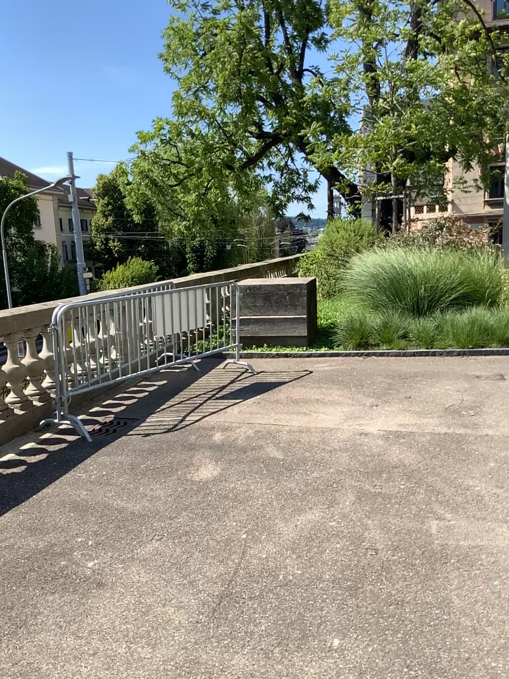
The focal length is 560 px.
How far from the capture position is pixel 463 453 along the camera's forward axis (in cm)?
382

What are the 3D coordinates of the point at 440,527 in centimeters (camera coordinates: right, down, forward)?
(97, 101, 292)

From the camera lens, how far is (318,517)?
10.3 ft

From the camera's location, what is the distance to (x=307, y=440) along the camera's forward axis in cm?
434

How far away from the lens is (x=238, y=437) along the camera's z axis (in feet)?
14.9

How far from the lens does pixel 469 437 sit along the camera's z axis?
4.08 meters

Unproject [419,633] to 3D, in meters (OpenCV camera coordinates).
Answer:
(0.64, 1.16, 2.16)

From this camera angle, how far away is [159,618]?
7.75ft

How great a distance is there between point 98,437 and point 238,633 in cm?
283

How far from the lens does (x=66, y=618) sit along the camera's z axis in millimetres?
2398

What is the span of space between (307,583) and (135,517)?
1215 millimetres

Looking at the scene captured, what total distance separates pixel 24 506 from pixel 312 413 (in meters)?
2.47

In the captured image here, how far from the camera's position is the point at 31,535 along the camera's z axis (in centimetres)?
316

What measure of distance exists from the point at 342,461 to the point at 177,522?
1.25 meters

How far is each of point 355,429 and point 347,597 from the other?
6.94 ft

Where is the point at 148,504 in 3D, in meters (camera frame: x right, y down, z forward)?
(-0.64, 1.06, 3.46)

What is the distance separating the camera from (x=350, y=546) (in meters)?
2.82
